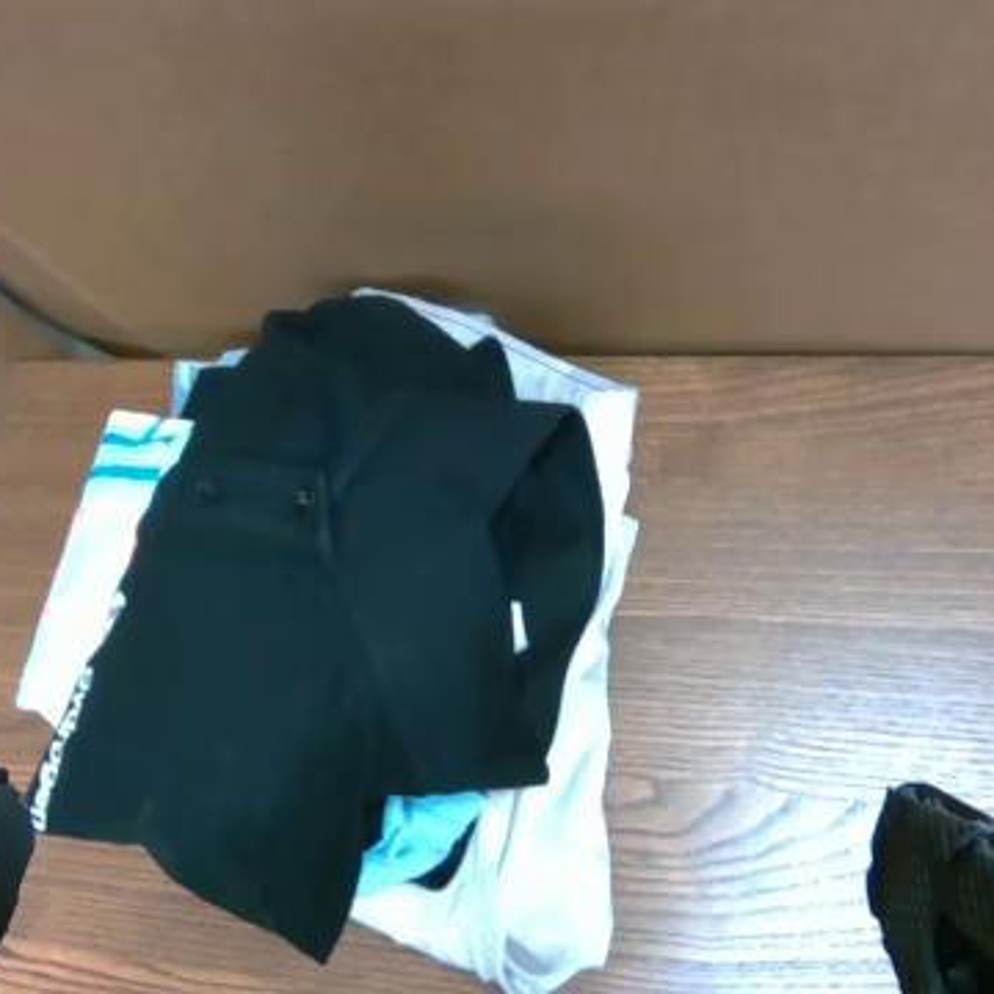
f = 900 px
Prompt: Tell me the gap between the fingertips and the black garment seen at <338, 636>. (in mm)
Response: 242

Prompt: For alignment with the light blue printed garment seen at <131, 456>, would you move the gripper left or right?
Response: left

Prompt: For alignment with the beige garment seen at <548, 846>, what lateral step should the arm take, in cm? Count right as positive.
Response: 4.7

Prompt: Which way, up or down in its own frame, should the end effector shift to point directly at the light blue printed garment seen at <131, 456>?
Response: down

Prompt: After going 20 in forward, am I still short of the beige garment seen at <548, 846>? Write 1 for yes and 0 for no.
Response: 0

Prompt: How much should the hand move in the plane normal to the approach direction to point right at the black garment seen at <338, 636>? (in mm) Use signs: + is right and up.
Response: [-41, -120]

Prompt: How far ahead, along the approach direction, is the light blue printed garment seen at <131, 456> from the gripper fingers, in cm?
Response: 33.9

